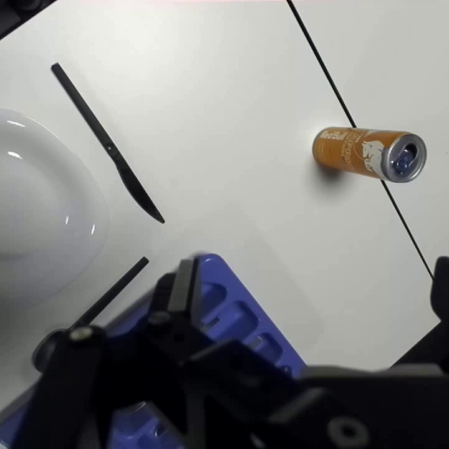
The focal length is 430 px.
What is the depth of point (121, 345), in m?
0.115
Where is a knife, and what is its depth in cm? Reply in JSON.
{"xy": [131, 183], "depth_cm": 52.7}
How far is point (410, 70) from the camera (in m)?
0.618
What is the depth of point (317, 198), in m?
0.619
